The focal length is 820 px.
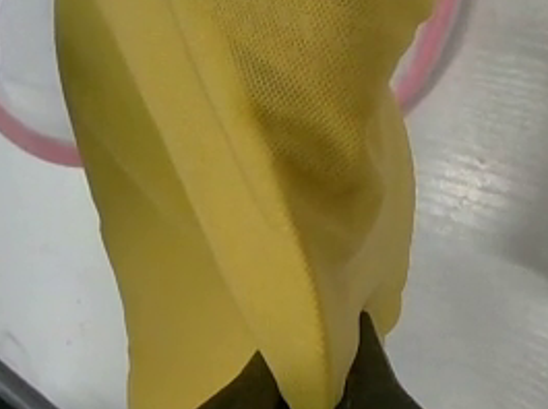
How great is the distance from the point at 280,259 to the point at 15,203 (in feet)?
1.552

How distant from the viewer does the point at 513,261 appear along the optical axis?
0.279 meters

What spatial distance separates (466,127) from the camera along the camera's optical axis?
28.5cm

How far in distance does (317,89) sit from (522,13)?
0.560ft

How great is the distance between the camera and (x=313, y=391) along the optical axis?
100 mm

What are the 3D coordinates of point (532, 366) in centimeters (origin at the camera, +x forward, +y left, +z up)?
(28.0, -9.2, -5.8)

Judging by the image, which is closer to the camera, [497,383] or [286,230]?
[286,230]

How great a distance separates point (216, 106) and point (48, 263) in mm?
437

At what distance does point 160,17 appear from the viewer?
0.418 ft

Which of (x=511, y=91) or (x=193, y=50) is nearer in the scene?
(x=193, y=50)

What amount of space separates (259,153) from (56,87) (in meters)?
0.397

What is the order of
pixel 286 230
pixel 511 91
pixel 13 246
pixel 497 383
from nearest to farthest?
pixel 286 230 → pixel 511 91 → pixel 497 383 → pixel 13 246

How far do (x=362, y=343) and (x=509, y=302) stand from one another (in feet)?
0.587

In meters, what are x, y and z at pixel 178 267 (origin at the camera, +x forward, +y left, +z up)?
(0.172, 0.019, -0.013)

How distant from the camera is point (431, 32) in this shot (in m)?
0.289

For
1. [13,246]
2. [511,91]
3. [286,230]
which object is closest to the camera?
[286,230]

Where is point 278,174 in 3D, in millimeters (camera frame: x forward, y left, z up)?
(115, -1, 4)

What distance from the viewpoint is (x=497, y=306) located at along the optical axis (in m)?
0.288

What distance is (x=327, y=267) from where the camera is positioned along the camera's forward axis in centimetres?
11.3

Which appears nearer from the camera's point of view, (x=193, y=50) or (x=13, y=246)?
(x=193, y=50)

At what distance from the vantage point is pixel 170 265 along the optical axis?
17.4 centimetres

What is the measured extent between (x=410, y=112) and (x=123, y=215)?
5.84 inches

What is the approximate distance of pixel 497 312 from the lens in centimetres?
28.8
